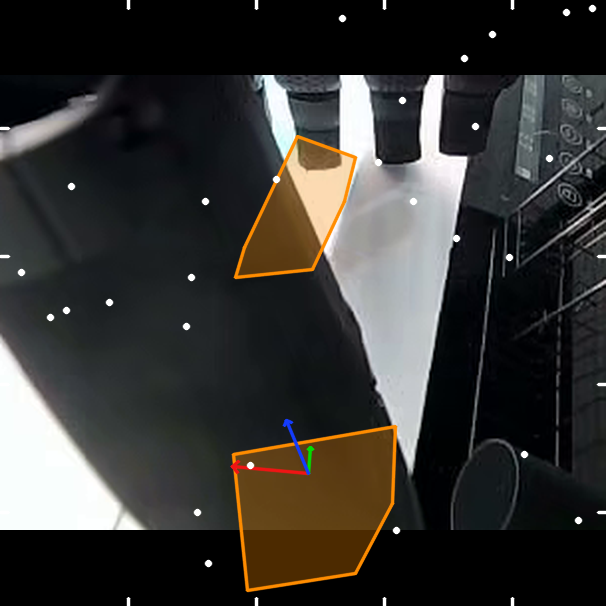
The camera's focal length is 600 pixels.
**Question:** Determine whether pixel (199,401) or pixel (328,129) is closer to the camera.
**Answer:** Pixel (199,401)

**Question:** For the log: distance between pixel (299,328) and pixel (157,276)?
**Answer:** 1.6 cm

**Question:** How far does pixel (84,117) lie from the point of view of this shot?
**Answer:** 4.8 cm

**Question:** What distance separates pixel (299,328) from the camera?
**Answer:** 6.5 cm

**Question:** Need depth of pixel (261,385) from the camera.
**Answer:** 6.4 cm

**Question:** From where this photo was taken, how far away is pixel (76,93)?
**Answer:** 5.1 cm

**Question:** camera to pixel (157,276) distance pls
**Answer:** 5.6 cm

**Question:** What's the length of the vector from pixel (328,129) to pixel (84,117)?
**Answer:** 10.5 cm

